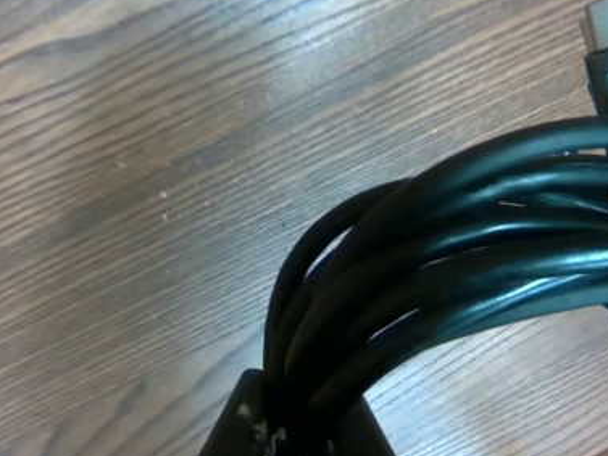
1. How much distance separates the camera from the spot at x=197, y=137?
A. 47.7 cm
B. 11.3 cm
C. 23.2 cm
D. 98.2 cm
C.
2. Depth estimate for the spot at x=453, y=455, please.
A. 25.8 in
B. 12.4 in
B.
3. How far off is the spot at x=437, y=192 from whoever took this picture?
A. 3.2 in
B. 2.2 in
A.
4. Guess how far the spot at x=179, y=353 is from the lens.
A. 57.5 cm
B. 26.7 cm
B.
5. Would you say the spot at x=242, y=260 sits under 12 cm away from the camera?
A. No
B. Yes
A.
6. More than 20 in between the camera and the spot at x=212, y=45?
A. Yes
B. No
B.
